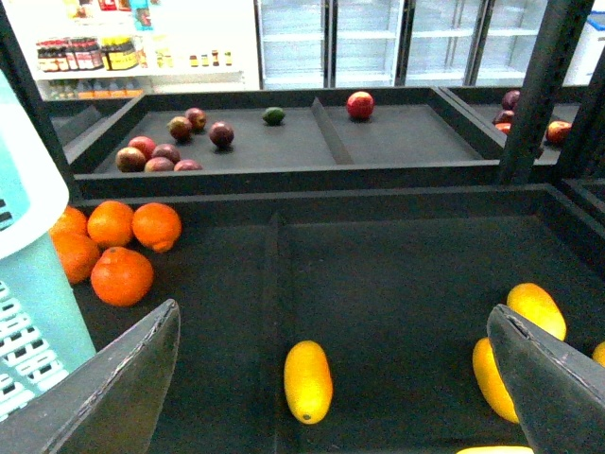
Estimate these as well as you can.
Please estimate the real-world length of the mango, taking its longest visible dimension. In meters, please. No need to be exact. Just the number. 0.11
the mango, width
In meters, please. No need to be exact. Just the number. 0.06
